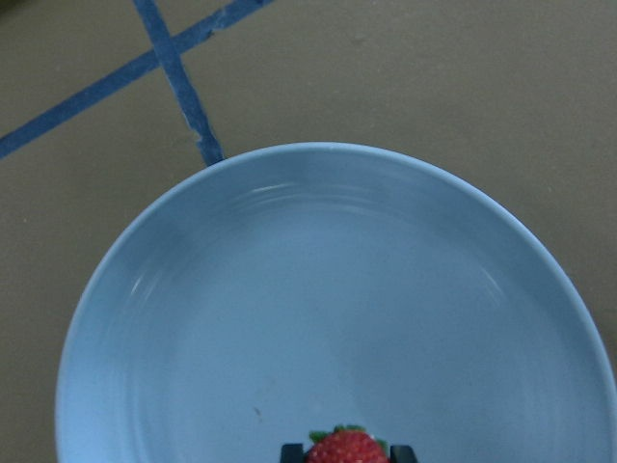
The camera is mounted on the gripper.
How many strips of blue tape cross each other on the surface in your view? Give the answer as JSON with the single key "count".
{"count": 2}
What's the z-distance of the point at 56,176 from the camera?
It's 21.3 cm away.
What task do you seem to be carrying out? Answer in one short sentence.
I seem to be moving a strawberry onto or off a light blue plate.
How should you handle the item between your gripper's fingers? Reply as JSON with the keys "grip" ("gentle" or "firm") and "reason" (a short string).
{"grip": "gentle", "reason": "It looks like a strawberry, which could bruise if it is soft."}
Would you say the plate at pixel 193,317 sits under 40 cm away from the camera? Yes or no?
yes
